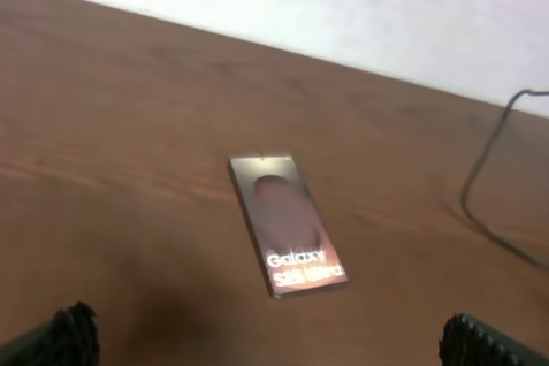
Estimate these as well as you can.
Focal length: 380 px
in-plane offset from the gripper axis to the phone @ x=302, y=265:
right by 3cm, down by 13cm
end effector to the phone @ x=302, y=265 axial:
20cm
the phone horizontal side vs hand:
right
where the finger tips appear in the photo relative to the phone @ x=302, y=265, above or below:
below
